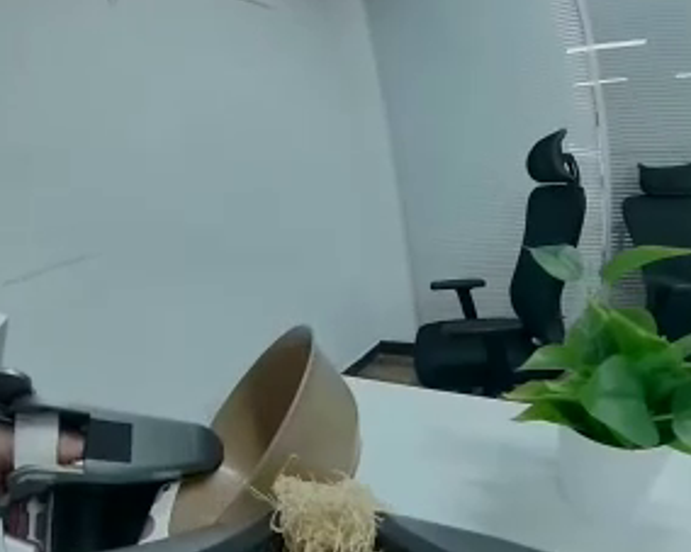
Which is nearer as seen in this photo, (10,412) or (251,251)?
(10,412)

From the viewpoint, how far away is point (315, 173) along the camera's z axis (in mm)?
1839

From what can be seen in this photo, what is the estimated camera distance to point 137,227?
3.778 feet

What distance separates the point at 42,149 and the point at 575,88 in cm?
208.6

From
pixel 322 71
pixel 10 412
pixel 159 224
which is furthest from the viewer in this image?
pixel 322 71

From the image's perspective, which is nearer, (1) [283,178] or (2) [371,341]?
(1) [283,178]

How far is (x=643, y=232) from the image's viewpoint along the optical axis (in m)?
1.194

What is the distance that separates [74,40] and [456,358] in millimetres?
1708

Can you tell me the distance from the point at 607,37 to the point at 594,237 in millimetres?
921

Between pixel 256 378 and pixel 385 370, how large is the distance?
78.62 inches

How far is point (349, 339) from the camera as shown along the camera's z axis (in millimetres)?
2038

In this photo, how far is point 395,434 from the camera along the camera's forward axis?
1.379ft

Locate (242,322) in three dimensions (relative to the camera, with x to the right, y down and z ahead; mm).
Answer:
(-424, 183, 1464)

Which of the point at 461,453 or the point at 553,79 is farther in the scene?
the point at 553,79

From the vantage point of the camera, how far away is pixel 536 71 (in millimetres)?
1576

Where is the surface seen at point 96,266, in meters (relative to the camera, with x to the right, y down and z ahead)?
(-0.781, -0.053, 1.032)

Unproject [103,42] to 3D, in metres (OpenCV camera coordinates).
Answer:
(-0.828, -0.853, 1.075)

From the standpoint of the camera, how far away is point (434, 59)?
72.60 inches

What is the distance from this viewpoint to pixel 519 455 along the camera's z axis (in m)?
0.338

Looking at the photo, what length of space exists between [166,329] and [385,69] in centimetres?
179.7

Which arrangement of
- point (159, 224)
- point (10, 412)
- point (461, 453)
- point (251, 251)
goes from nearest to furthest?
point (10, 412) → point (461, 453) → point (159, 224) → point (251, 251)

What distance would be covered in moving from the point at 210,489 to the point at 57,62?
1.426 metres

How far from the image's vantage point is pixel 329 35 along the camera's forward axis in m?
2.034
